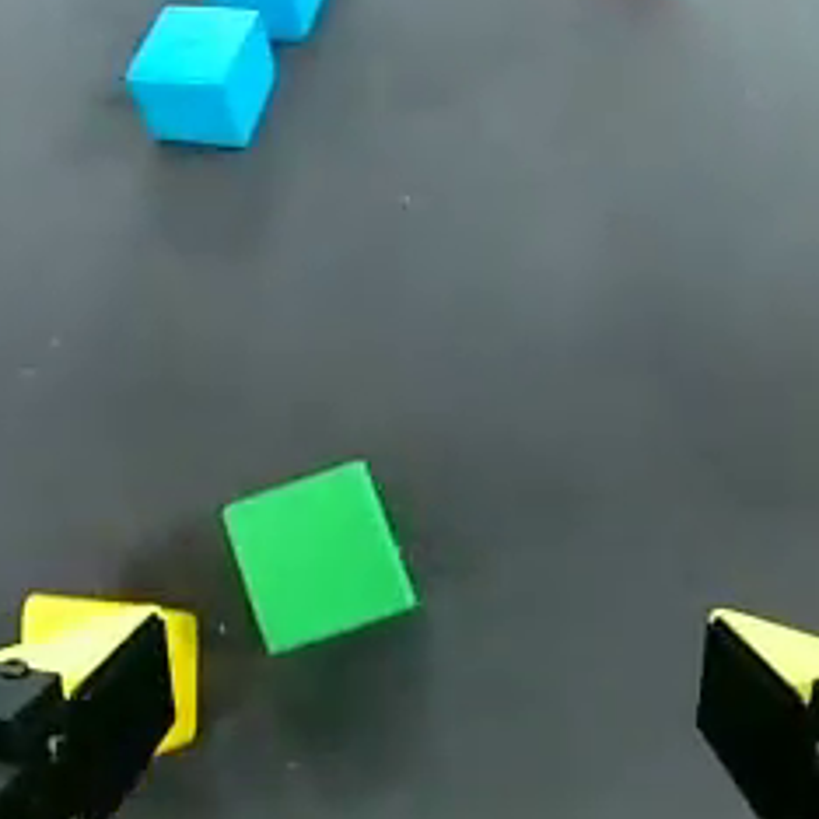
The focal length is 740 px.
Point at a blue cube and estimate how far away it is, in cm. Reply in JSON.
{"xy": [201, 75], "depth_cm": 17.9}
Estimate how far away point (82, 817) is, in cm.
6.9
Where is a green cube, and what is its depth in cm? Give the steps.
Pixel: (316, 554)
Edge pixels: (294, 481), (343, 631)
Size in pixels = √((343 - 294)² + (631 - 481)²) = 158 px
Actual size ≈ 3.1 cm
Distance = focal length · actual size / size in pixels = 740 · 3.1 / 158 = 14.5 cm
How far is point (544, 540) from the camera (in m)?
0.166
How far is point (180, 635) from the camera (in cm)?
15.0
